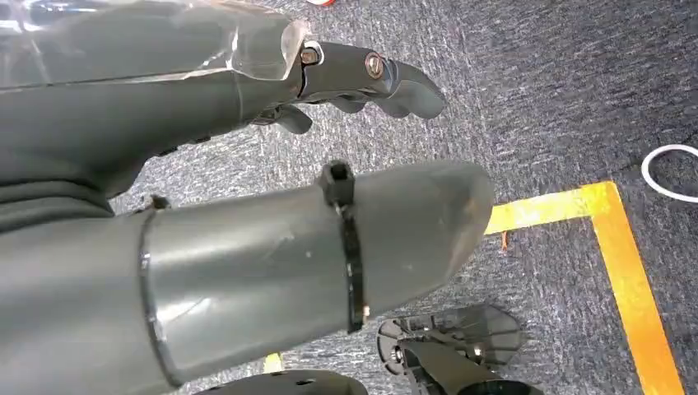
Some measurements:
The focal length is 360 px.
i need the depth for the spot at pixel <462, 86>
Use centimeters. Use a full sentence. The spot at pixel <462, 86> sits 65.1 cm from the camera.
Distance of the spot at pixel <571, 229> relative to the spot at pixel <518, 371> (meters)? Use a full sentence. distance from the spot at pixel <518, 371> to the spot at pixel <571, 229> is roughly 0.234 m
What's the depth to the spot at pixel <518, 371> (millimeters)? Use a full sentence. In camera coordinates, the spot at pixel <518, 371> has a depth of 546 mm.
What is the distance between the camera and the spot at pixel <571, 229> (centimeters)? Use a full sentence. The range from the camera to the spot at pixel <571, 229> is 54.5 cm.
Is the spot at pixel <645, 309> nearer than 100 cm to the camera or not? yes
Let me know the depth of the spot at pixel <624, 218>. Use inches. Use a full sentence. Looking through the camera, the spot at pixel <624, 218> is about 20.4 in away.
